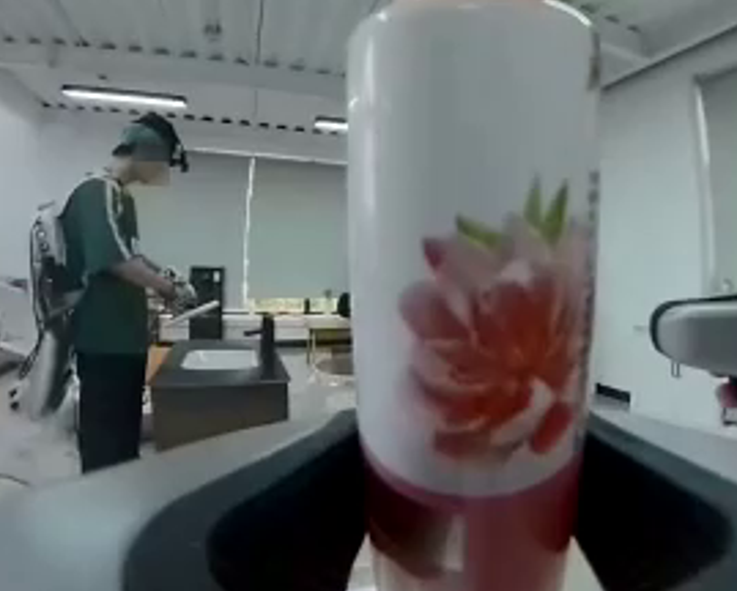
> whats closer to the camera the point at (x=697, y=83) or the point at (x=187, y=417)
Tell me briefly.
It looks like the point at (x=187, y=417) is nearer.
> whats closer to the camera the point at (x=223, y=75) or the point at (x=631, y=140)
Tell me briefly.
It looks like the point at (x=631, y=140) is nearer.
> The point at (x=680, y=253) — depth? I need it in meters. A rough figure will do. Tell me briefly.
2.5 metres from the camera.
> Tell me the distance from the viewpoint to the point at (x=650, y=39). I need it in meters. A rough figure will do. Tell me briefly.
Close to 2.3 metres.
